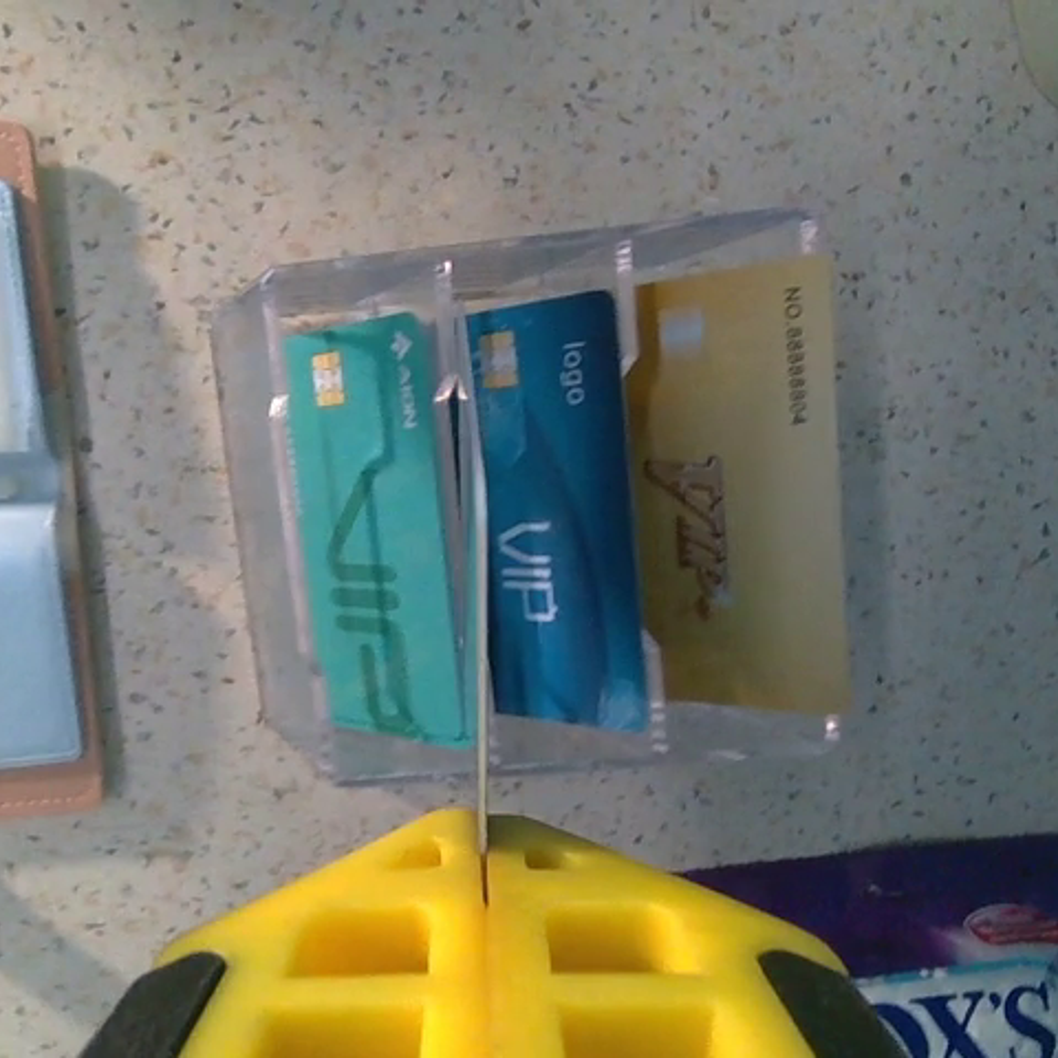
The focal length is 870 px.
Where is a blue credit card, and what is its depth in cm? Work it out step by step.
Position in the image: (567, 644)
Endpoints: (541, 302), (571, 722)
Apparent size = √((571 - 541)² + (722 - 302)²) = 421 px
Physical size ≈ 8.4 cm
Depth = focal length · physical size / apparent size = 870 · 8.4 / 421 = 17.4 cm
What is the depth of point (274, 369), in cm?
19.0
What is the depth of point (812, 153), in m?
0.215
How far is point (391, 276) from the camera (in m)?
0.164
